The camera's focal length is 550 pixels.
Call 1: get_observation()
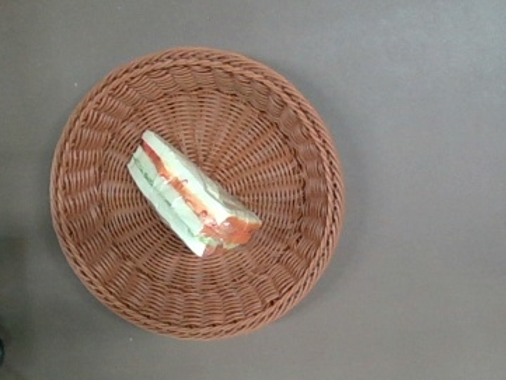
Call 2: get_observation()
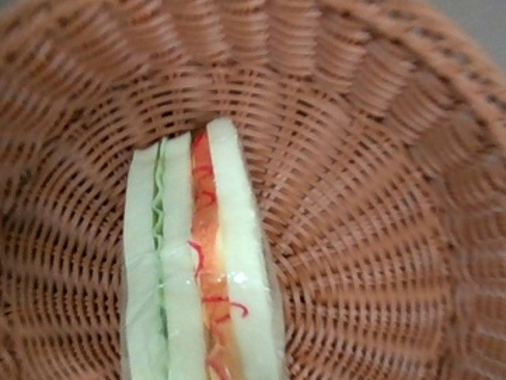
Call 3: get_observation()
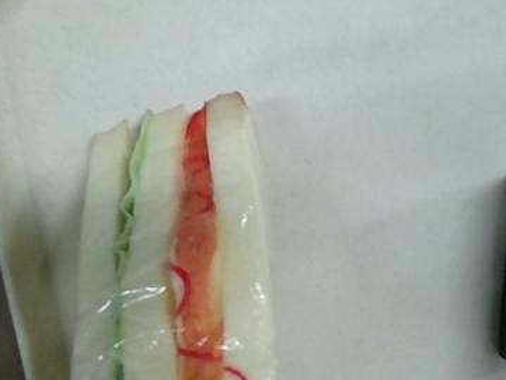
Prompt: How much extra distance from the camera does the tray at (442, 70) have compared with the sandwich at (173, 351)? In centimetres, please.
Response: The additional distance from the camera to the tray at (442, 70), beyond the sandwich at (173, 351), is 9.2cm.

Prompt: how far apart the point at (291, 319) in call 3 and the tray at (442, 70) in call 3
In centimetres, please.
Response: The 3D distance between the point at (291, 319) in call 3 and the tray at (442, 70) in call 3 comes to 10.6cm.

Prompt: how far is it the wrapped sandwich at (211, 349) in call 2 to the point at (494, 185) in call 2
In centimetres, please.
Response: The distance separating the wrapped sandwich at (211, 349) in call 2 and the point at (494, 185) in call 2 is roughly 13.4cm.

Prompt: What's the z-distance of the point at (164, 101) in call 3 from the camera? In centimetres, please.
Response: The estimated depth of the point at (164, 101) in call 3 from the camera is 18.4cm.

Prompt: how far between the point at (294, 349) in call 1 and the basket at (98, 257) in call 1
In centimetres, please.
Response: The real-world distance between the point at (294, 349) in call 1 and the basket at (98, 257) in call 1 is approximately 24.6cm.

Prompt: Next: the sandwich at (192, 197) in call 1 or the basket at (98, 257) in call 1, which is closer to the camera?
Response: Of the basket at (98, 257) in call 1 and the sandwich at (192, 197) in call 1, the one nearer the lens is the sandwich.

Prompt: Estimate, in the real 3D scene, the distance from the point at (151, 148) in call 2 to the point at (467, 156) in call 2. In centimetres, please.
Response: distance from the point at (151, 148) in call 2 to the point at (467, 156) in call 2 is roughly 13.1cm

